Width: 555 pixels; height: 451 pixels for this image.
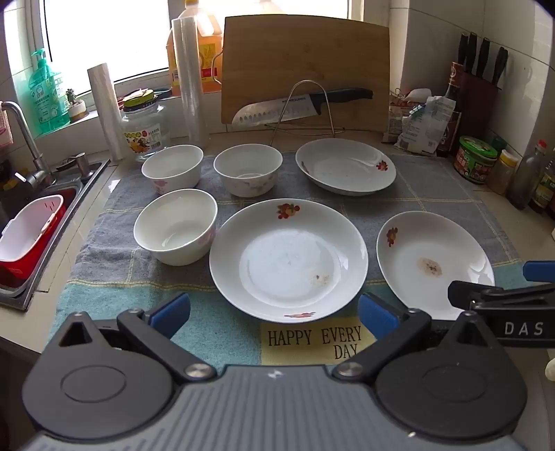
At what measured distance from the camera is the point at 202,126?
515 mm

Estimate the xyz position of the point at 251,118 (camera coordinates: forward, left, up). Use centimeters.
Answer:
(49.6, 4.8, 23.5)

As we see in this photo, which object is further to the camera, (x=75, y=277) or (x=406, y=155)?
(x=406, y=155)

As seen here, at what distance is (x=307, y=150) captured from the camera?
470mm

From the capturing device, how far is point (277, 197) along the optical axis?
409 millimetres

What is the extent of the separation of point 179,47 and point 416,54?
0.543 metres

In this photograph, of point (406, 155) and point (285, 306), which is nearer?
point (285, 306)

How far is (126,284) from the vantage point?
294 mm

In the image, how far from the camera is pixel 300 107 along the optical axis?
1.565 ft

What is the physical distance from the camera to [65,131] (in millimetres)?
524

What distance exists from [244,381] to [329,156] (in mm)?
483

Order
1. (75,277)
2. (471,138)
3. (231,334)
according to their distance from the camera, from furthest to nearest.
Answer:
1. (471,138)
2. (75,277)
3. (231,334)

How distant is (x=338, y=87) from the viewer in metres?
0.460

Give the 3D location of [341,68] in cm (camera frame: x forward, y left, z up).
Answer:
(44.3, -13.7, 33.7)

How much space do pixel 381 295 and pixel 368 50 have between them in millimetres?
483

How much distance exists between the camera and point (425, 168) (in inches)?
19.13

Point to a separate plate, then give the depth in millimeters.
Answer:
(287,258), 319 millimeters

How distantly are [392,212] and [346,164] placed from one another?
0.470 ft
